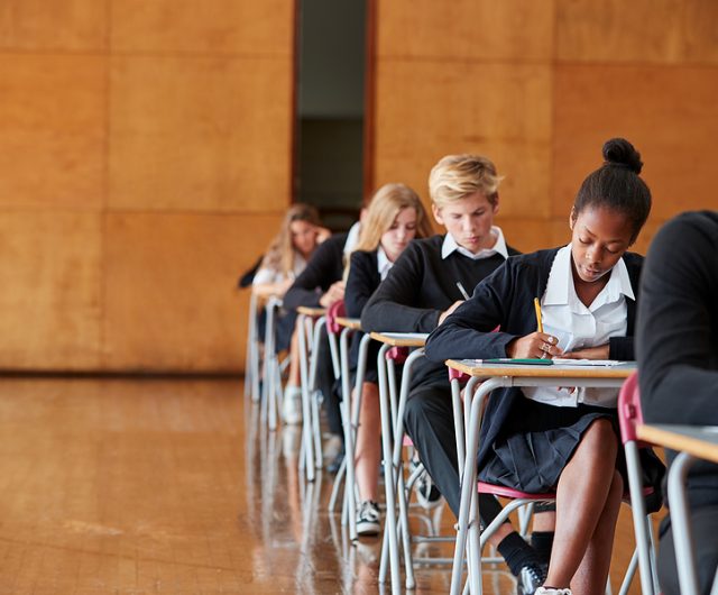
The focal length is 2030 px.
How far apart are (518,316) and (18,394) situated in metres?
8.85

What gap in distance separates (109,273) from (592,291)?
1084 cm

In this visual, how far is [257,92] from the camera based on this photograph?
14.7 m

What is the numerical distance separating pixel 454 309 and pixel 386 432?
87 centimetres

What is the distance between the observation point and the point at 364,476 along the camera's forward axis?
6.37m

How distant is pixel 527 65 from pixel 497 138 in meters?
0.58

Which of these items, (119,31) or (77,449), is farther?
(119,31)

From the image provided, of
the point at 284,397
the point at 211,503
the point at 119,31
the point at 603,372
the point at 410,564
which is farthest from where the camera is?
the point at 119,31

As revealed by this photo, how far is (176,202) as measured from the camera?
1477 cm

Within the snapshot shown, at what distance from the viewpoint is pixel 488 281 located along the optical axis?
14.0ft

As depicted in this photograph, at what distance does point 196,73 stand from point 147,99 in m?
0.40

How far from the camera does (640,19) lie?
48.9 ft

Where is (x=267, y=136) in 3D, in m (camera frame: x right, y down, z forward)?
(-0.66, -1.17, 14.77)

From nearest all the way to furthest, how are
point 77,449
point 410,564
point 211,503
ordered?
1. point 410,564
2. point 211,503
3. point 77,449

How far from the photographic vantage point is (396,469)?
16.9 ft

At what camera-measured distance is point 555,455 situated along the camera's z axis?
3851 mm

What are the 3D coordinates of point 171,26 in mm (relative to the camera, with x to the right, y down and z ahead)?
(-1352, -1949, 14613)

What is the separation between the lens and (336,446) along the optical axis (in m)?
9.57

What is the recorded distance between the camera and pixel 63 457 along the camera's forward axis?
858 centimetres

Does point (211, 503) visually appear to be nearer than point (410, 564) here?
No

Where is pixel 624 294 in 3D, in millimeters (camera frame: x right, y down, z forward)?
(540, -6, 4131)

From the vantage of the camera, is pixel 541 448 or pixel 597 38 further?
pixel 597 38

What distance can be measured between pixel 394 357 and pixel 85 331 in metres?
9.81
